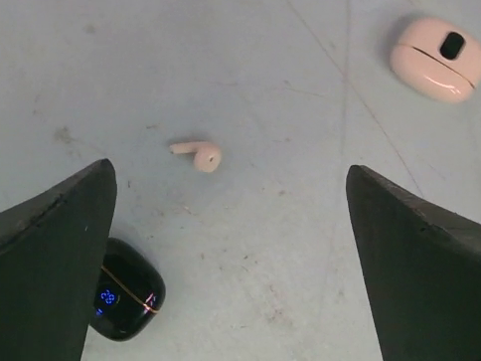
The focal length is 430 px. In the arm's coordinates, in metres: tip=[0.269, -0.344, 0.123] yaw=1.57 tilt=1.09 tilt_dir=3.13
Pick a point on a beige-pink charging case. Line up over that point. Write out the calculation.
Beige-pink charging case: pixel (437, 59)
Going straight down, the gripper lands at: (227, 192)
Gap right in the picture ≈ 0.125 m
Gap up in the picture ≈ 0.077 m
Picture right, in the arm's axes = (cos(yaw), sin(yaw)) = (cos(1.57), sin(1.57)) = (0.001, 1.000)
Picture up, in the arm's axes = (-sin(yaw), cos(yaw)) = (-1.000, 0.001)
Move = gap right × picture right + gap up × picture up = 0.125 × (0.001, 1.000) + 0.077 × (-1.000, 0.001) = (-0.077, 0.125) m
New position = tip + move = (0.269, -0.344) + (-0.077, 0.125) = (0.192, -0.219) m
Length of the move = √((-0.077)² + 0.125²) = 0.147 m
Lined up before the move (within 0.02 m)? 0.147 ≥ 0.02, so no
